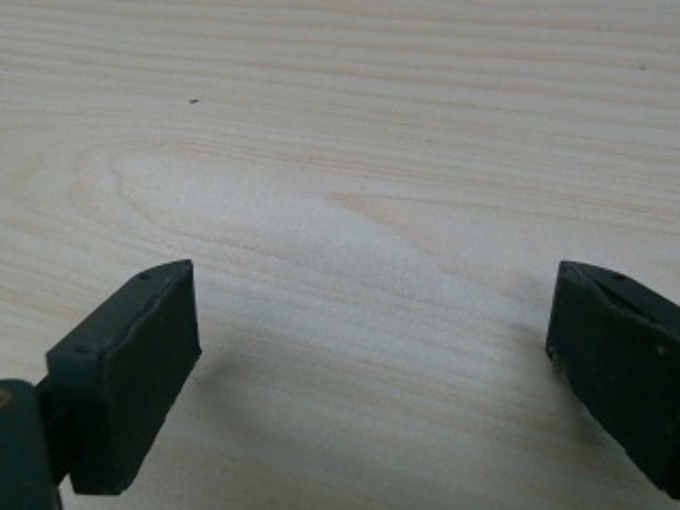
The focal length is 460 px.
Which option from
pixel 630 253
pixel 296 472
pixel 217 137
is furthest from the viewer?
pixel 217 137

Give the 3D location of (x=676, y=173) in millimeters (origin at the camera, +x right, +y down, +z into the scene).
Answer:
(91, -22, 125)

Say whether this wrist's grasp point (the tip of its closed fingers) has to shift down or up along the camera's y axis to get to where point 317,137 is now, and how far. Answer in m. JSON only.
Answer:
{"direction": "up", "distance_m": 0.042}

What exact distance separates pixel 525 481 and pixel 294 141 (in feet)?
0.35

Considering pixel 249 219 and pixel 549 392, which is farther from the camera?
pixel 249 219

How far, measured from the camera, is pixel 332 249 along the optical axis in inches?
4.71

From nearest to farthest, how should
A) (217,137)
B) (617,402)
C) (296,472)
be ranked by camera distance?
1. (617,402)
2. (296,472)
3. (217,137)

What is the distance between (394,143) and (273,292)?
0.190 ft

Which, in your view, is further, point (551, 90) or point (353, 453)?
point (551, 90)

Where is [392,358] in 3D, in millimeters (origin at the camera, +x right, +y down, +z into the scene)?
(12, 23, 104)

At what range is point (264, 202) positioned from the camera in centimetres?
12.8

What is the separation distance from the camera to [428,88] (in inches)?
5.82

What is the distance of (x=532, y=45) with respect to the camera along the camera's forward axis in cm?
15.5

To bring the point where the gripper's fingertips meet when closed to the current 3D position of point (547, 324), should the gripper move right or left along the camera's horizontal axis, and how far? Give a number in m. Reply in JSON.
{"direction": "right", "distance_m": 0.041}

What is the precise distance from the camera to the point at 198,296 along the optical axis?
115 mm

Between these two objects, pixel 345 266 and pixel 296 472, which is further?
pixel 345 266

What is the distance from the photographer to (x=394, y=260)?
11.7 cm

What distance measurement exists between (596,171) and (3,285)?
0.16 metres

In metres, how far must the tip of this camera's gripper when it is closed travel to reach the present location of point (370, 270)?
0.004

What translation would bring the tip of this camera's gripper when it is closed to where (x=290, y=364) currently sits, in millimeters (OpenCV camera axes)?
(-18, 18, -7)

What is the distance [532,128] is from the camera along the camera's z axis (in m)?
0.14

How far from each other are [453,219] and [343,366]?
0.05 metres

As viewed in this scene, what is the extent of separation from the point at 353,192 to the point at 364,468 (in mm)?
70

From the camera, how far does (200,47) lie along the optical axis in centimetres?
16.6

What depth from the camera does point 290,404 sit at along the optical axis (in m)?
0.10

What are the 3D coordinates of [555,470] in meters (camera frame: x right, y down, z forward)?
(0.042, 0.042, 0.091)

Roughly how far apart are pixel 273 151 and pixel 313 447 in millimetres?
84
